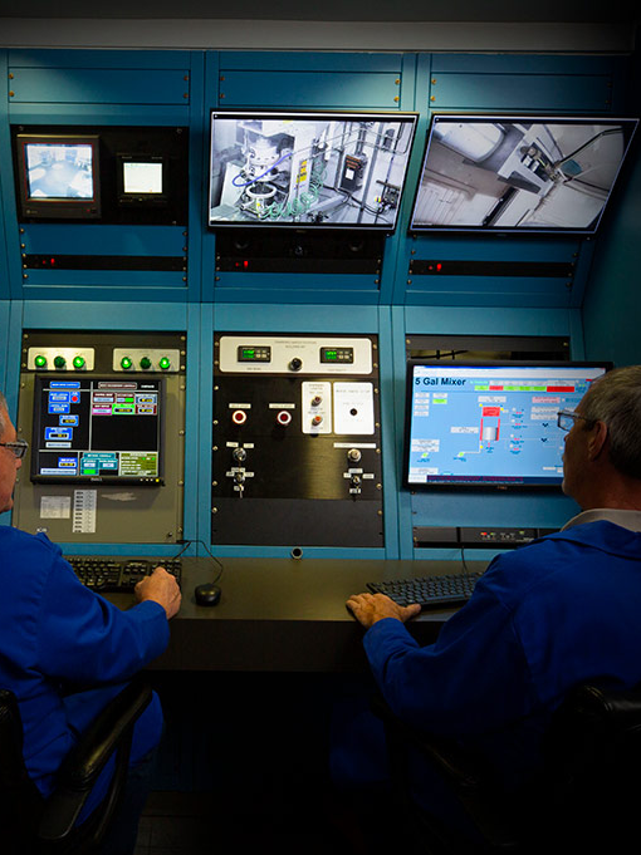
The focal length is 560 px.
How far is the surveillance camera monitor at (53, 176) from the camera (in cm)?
196.4
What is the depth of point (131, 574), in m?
1.632
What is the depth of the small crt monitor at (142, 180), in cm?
196.0
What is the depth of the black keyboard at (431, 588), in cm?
154.2
